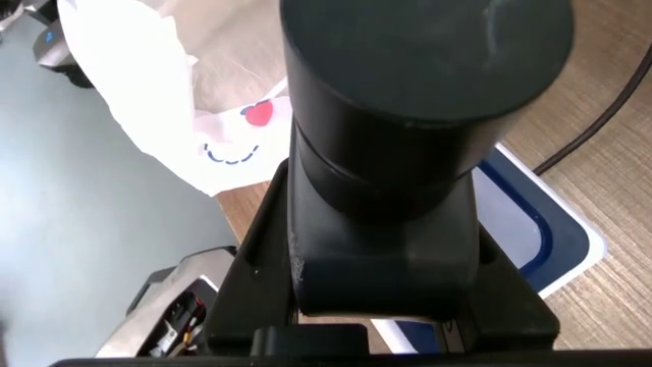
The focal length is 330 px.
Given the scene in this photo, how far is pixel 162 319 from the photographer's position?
924 mm

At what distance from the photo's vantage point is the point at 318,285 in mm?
71

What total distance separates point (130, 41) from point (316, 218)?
9.86 inches

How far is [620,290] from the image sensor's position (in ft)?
0.593

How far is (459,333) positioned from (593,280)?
6.45 inches

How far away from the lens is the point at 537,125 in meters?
0.219

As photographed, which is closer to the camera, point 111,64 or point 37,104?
point 111,64

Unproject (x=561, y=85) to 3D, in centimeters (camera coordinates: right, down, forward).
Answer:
(15.7, -6.5, 22.1)

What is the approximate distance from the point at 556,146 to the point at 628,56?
2.87 inches

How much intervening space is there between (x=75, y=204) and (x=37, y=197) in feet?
0.871

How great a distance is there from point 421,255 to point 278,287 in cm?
3.4

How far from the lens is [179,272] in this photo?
0.943 meters

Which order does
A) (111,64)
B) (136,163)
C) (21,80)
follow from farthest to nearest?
(21,80) > (136,163) > (111,64)

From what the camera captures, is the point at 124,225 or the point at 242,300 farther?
the point at 124,225

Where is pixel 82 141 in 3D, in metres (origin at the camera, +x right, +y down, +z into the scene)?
(-1.033, -0.172, 1.392)

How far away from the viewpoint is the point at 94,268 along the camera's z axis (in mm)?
1191

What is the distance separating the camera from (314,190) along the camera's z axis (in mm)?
72

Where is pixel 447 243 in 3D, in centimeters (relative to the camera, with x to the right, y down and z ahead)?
(2.6, 1.3, 7.1)

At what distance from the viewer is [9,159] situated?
1.547 metres

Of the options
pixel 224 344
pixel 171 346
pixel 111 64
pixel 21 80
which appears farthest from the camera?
pixel 21 80

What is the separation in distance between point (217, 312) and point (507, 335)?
63 millimetres

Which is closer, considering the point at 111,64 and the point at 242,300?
the point at 242,300

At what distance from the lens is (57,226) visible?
1.312 metres
